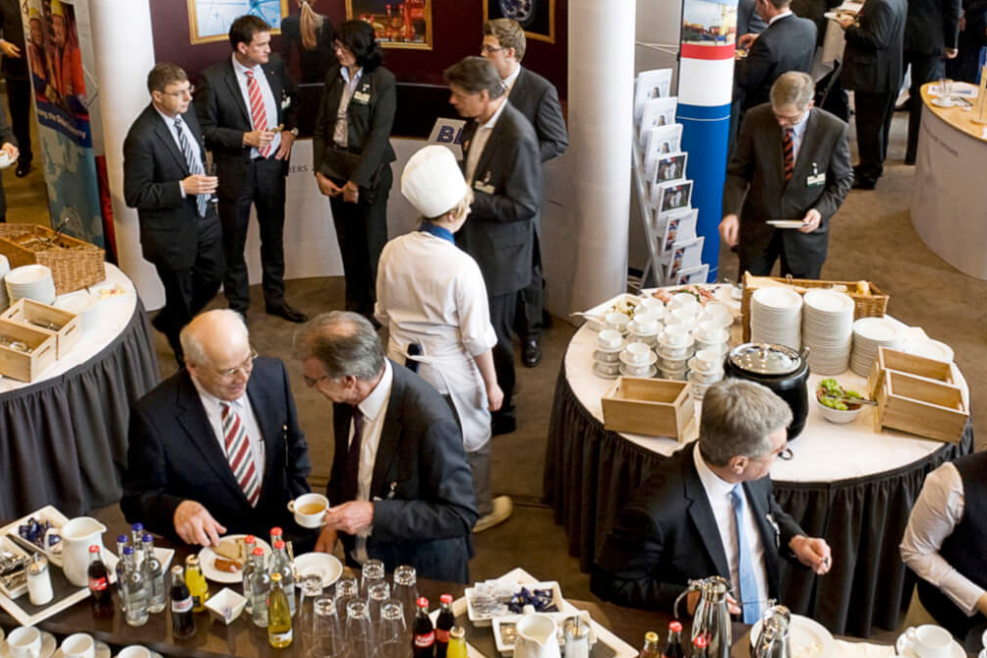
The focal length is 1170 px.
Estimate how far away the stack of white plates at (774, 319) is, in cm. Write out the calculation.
Endpoints: (774, 282), (774, 344)
True size ≈ 22.0 cm
Size in pixels = 344 - 282 = 62 px
Depth = focal length · true size / size in pixels = 1170 · 22.0 / 62 = 415.2 cm
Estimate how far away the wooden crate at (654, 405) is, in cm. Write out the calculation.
Endpoints: (601, 398), (695, 414)
True size ≈ 30.8 cm
Size in pixels = √((695 - 601)² + (414 - 398)²) = 95 px
Depth = focal length · true size / size in pixels = 1170 · 30.8 / 95 = 379.3 cm
